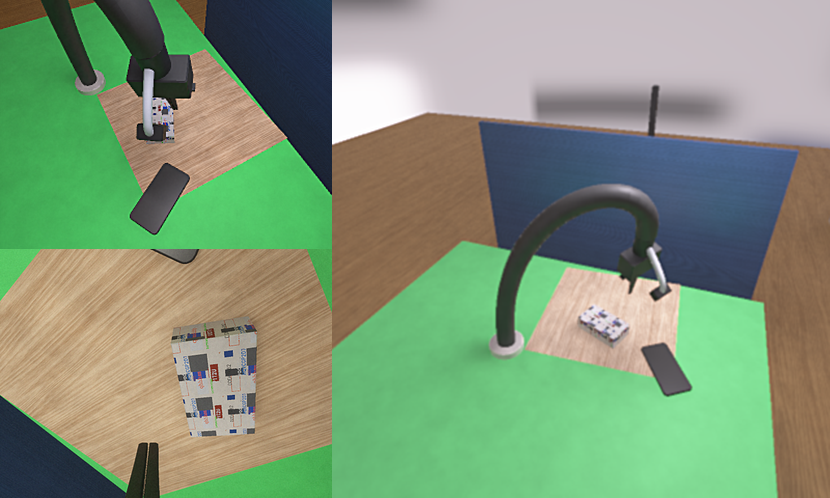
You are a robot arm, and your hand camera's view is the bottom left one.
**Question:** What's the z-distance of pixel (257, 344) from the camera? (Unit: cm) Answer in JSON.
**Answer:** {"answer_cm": 22.5}

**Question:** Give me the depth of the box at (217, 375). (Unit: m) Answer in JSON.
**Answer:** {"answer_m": 0.207}

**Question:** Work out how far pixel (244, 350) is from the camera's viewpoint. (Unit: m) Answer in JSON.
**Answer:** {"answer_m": 0.189}

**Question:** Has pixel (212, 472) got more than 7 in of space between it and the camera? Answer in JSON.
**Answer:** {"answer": true}

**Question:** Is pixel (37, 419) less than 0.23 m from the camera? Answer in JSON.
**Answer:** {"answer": false}

